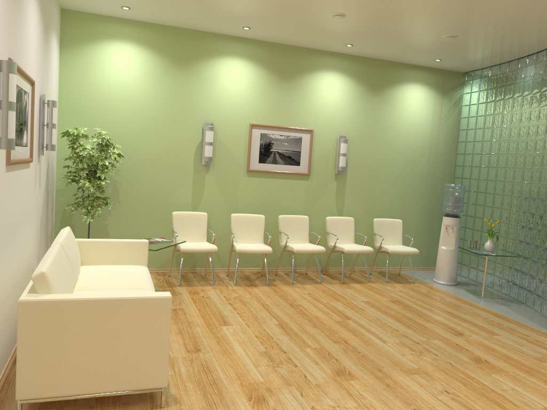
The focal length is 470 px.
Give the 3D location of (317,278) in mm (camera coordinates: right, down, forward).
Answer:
(640, 1075, 6883)

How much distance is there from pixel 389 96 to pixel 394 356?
457 cm

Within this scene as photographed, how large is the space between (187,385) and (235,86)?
174 inches

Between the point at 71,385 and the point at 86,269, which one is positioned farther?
the point at 86,269

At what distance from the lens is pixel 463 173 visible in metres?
7.81

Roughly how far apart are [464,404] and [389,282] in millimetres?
3634

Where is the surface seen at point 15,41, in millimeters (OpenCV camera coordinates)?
(-1784, -1130, 3279)

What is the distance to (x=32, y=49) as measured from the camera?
156 inches

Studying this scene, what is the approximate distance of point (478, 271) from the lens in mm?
7357

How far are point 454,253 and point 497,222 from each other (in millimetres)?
839

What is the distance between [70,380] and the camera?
9.32 feet

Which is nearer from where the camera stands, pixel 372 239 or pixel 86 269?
pixel 86 269

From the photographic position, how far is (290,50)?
6890 mm

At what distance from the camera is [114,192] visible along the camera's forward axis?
6302 mm

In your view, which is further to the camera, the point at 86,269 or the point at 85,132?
the point at 85,132

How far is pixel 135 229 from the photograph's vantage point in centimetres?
644

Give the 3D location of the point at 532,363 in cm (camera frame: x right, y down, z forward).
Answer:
(232, 142, 424)

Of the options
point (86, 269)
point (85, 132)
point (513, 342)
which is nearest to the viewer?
point (86, 269)

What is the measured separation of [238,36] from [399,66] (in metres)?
2.64

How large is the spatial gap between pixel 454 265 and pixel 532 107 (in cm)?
245

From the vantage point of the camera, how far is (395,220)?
7516mm

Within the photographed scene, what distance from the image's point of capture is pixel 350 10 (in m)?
5.20

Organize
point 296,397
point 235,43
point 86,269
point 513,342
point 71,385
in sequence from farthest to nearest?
point 235,43 → point 513,342 → point 86,269 → point 296,397 → point 71,385
